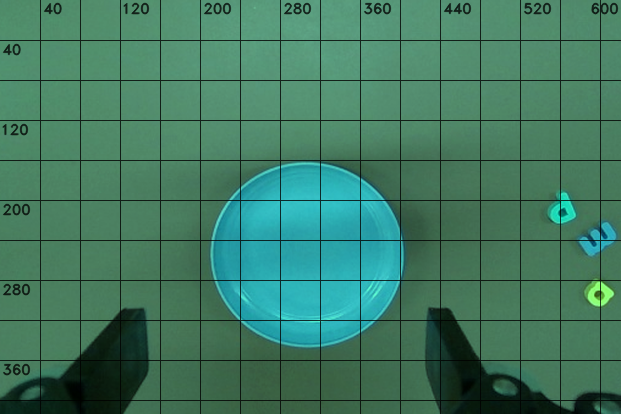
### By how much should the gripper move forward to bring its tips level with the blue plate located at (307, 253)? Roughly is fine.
13 inches

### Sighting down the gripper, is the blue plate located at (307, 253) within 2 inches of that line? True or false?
false

